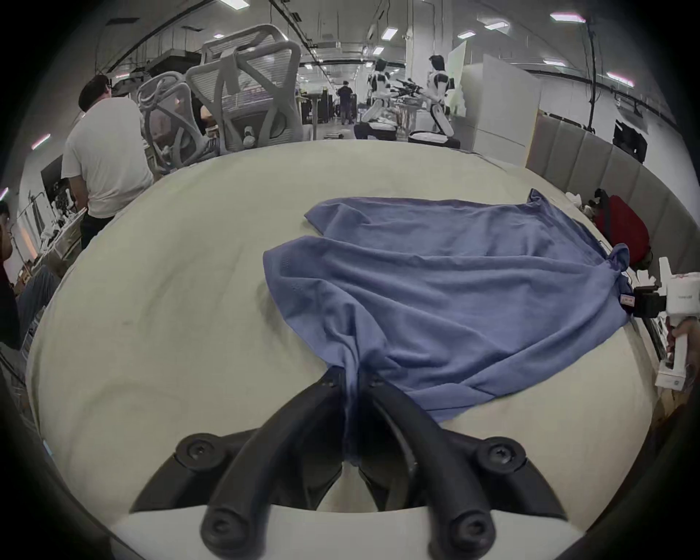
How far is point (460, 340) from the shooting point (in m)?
0.134

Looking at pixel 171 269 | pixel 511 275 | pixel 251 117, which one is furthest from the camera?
pixel 251 117

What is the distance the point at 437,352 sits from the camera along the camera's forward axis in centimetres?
13.0

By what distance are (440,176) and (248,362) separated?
500mm

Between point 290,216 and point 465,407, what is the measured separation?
286 mm

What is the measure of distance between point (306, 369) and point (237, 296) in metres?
0.096

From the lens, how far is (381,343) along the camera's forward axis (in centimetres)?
12.5

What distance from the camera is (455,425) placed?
0.325ft

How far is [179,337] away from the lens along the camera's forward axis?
138 mm

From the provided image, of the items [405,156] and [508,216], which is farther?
[405,156]

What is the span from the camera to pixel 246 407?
0.108 metres

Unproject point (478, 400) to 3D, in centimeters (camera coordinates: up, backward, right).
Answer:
(-8.1, -10.8, 8.6)

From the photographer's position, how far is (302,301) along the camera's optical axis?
0.150 metres

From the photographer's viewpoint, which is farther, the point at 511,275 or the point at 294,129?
the point at 294,129

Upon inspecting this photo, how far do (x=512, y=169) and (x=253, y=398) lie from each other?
106.4 cm

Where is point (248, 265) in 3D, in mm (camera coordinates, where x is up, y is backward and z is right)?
(15, -201, -107)

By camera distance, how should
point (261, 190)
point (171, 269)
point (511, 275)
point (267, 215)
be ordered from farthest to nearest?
point (261, 190)
point (267, 215)
point (171, 269)
point (511, 275)

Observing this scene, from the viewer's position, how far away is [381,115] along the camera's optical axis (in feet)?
9.487

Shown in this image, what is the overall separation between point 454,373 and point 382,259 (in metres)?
0.113

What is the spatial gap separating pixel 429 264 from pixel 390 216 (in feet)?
0.336

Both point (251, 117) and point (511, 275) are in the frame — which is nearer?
point (511, 275)

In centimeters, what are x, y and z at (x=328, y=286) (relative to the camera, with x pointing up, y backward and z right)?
(-0.4, -15.0, -1.6)

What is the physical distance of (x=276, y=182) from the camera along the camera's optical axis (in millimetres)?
374
